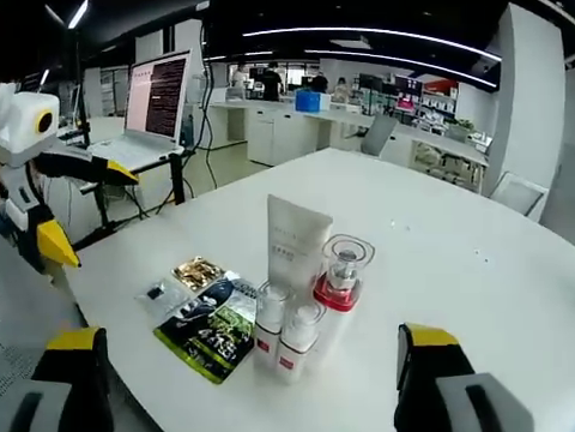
The depth of the point at [126, 289] exceeds that of the red-collared bottle @ [340, 277] by twelve centimetres.
Between the laptop @ [153, 97] and the tube @ [296, 244], the one that comes first in depth is the tube.
The depth gap between the point at [261, 418] and the farther point at [242, 76] is four hundred thirty-six centimetres.
Looking at the point at [221, 99] and the point at [262, 417], what sits nearer the lens is the point at [262, 417].
Between the point at [276, 351] and the point at [259, 151], the nearer to the camera turns out to be the point at [276, 351].
